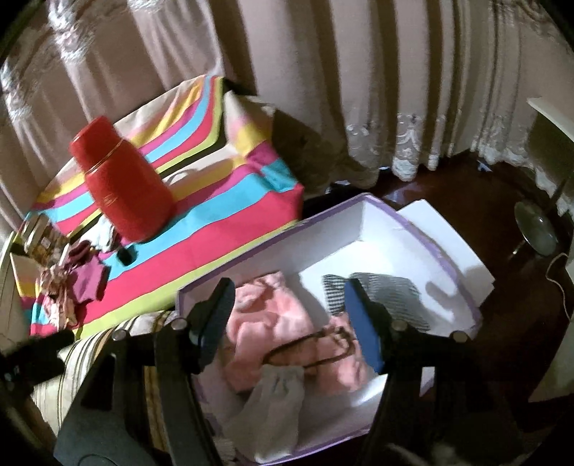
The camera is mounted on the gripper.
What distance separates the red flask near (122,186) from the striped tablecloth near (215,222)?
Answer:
About 17 centimeters.
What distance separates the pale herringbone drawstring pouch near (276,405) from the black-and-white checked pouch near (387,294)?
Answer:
About 20 centimeters.
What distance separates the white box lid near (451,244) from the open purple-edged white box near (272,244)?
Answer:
About 33 centimeters.
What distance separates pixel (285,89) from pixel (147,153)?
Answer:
About 48 centimeters.
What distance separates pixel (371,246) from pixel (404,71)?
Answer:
About 72 centimeters.
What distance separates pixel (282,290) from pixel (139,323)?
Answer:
About 21 centimeters.
